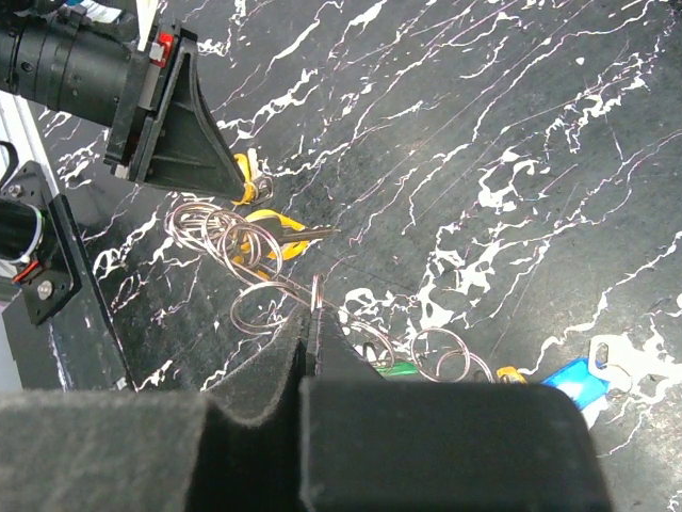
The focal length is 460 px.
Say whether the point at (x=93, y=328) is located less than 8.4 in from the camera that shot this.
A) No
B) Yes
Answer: A
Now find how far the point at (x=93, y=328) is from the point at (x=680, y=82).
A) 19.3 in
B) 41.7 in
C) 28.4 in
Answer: A
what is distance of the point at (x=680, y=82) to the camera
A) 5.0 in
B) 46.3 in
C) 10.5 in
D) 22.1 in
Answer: C
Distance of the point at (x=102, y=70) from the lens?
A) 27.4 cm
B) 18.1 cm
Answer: A
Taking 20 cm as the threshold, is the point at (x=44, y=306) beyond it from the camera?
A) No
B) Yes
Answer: B
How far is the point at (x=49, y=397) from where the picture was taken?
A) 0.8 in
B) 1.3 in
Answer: B
